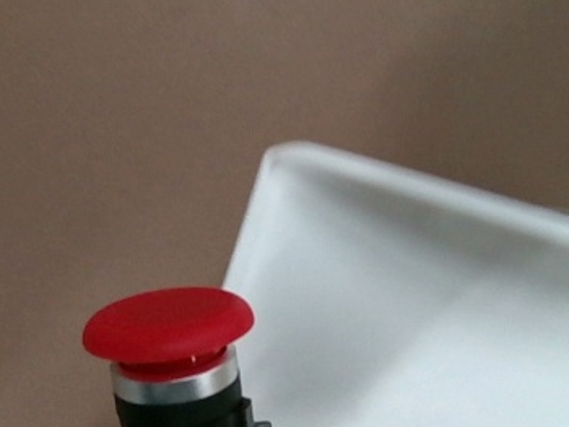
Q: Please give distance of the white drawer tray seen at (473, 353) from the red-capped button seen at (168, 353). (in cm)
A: My estimate is 18 centimetres.
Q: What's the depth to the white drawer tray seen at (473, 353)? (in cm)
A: Depth: 28 centimetres.
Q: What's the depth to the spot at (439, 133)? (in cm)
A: About 35 centimetres.
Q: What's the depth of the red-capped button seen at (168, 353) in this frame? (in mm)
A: I'd estimate 136 millimetres.
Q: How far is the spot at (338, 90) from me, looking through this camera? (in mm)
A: The spot at (338, 90) sits about 345 millimetres away.
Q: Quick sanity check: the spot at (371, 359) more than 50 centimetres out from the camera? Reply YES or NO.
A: NO
